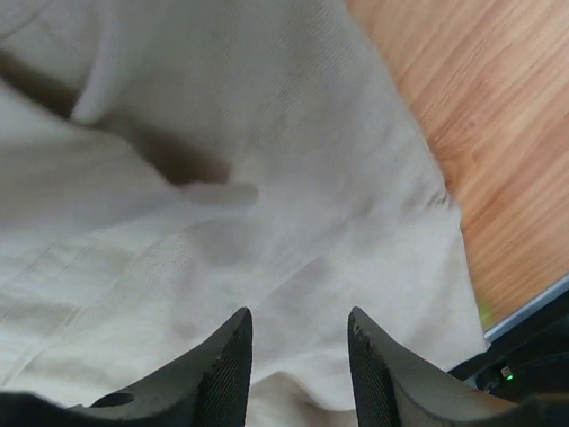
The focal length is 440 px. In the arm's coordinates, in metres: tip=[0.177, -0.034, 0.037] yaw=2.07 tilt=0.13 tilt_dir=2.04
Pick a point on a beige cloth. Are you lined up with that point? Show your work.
Beige cloth: at (95, 268)
Spot straight below the gripper: (292, 268)
Error right in the image ≈ -0.065 m
Error up in the image ≈ 0.019 m
Image right, in the arm's axes = (cos(yaw), sin(yaw)) = (cos(2.07), sin(2.07)) = (-0.479, 0.878)
Image up, in the arm's axes = (-sin(yaw), cos(yaw)) = (-0.878, -0.479)
Move = error right * image right + error up * image up = -0.065 * (-0.479, 0.878) + 0.019 * (-0.878, -0.479) = (0.014, -0.066) m
New position = tip + move = (0.177, -0.034) + (0.014, -0.066) = (0.191, -0.100) m
Distance to move = sqrt(0.014^2 + (-0.066)^2) = 0.067 m
Lined up (within 0.02 m)? 0.067 >= 0.02, so no
